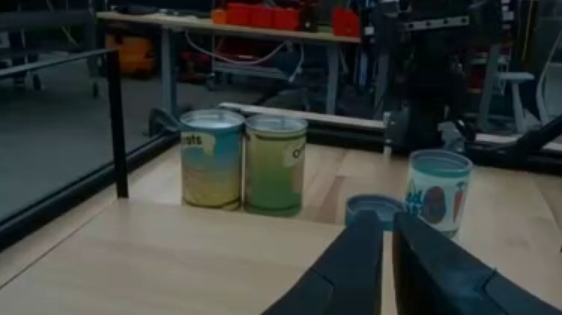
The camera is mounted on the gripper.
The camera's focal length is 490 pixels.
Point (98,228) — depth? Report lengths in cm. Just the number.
41.3
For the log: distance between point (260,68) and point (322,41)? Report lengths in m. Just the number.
0.920
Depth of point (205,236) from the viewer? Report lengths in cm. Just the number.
40.8
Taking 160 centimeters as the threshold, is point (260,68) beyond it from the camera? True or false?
true
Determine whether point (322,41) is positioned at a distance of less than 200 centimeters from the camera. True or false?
false
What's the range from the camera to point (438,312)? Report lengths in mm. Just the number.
70
